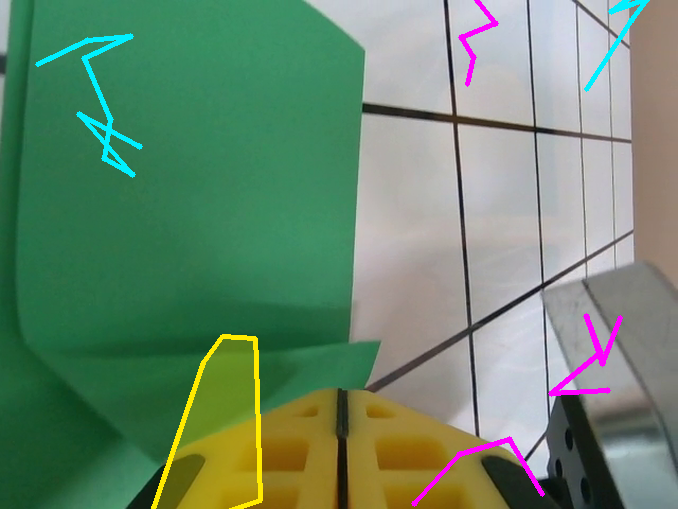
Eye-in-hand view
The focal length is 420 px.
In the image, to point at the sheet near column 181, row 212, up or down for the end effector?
up

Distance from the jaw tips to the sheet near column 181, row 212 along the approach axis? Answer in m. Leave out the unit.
0.026

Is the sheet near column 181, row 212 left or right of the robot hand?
left

